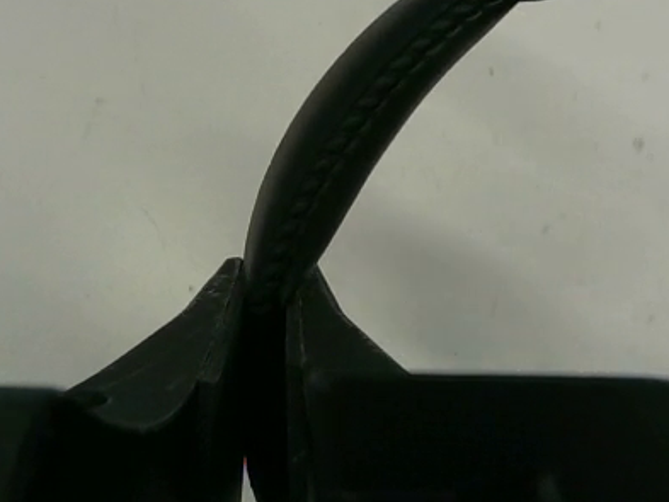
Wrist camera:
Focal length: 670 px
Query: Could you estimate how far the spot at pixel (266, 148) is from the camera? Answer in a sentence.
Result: I'd say 39cm.
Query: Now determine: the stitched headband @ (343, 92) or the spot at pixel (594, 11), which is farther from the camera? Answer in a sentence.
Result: The spot at pixel (594, 11) is farther.
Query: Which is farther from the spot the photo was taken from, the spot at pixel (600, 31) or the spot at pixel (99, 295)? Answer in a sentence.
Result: It's the spot at pixel (600, 31).
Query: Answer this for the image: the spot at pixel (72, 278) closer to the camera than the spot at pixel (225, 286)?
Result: No
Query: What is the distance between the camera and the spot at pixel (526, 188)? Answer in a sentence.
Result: The depth is 40cm.
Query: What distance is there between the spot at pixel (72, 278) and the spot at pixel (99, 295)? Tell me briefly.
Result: About 2cm apart.
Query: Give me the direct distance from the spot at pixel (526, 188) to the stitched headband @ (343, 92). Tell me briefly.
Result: 31cm
